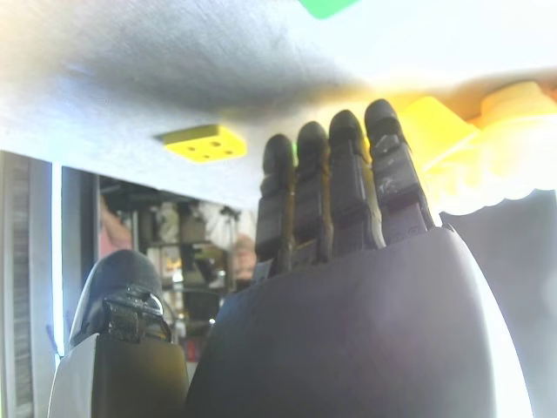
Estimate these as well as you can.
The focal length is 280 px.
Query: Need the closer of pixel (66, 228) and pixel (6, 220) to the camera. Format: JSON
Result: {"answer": "pixel (6, 220)"}
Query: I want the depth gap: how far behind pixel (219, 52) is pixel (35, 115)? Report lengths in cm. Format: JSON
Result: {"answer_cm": 2.9}
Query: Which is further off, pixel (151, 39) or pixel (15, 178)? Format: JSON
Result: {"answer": "pixel (15, 178)"}
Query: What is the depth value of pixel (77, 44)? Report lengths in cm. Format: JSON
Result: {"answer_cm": 10.3}
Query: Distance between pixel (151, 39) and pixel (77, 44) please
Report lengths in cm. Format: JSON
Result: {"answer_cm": 2.9}
